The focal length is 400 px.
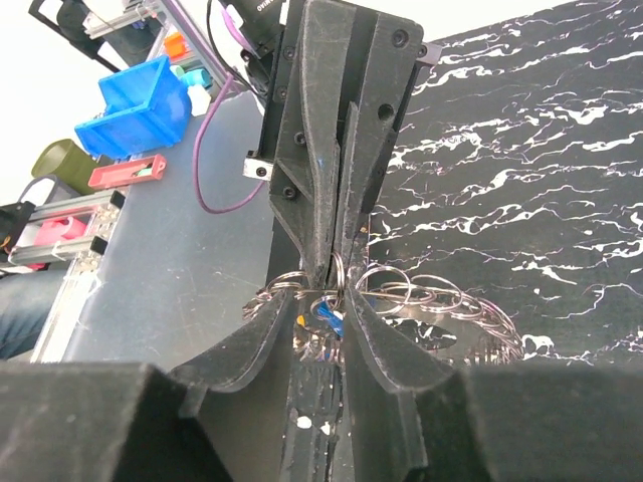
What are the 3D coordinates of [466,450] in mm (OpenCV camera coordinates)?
(12, 18, 33)

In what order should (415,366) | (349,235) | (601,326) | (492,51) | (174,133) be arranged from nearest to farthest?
(415,366)
(349,235)
(601,326)
(492,51)
(174,133)

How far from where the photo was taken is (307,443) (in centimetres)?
45.0

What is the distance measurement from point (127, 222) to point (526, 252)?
710mm

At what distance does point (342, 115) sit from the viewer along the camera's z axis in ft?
0.581

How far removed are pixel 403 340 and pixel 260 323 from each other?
0.037 metres

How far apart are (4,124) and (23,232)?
1719mm

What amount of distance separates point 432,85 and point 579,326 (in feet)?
1.386

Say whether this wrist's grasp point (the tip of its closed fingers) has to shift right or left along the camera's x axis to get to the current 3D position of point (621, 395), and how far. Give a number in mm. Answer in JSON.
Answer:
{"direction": "right", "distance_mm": 26}

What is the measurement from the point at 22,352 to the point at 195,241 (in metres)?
0.558

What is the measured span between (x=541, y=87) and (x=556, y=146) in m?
0.108

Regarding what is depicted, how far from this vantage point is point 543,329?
0.410 m

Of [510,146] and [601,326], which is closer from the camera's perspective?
[601,326]

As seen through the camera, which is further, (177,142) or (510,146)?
(177,142)

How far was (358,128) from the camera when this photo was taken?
0.172m

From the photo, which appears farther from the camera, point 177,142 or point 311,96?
point 177,142

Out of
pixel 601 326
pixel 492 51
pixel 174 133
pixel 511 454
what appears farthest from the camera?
pixel 174 133

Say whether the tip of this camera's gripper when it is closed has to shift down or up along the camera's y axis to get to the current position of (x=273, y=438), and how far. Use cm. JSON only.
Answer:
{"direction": "down", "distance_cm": 2.5}

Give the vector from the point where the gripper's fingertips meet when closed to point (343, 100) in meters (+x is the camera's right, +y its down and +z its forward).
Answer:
(0.011, -0.084, 0.027)

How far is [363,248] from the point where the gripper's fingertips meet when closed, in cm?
39.0

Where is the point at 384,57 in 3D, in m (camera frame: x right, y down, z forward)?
(0.027, -0.082, 0.172)

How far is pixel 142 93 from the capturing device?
34.85 inches

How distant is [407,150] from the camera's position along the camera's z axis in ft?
1.940

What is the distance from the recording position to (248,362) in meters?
0.078

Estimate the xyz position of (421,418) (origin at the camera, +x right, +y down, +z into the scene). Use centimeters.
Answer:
(1.2, 2.1, 4.6)

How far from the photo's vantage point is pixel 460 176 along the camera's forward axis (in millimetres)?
535

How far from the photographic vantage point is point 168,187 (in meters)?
0.782
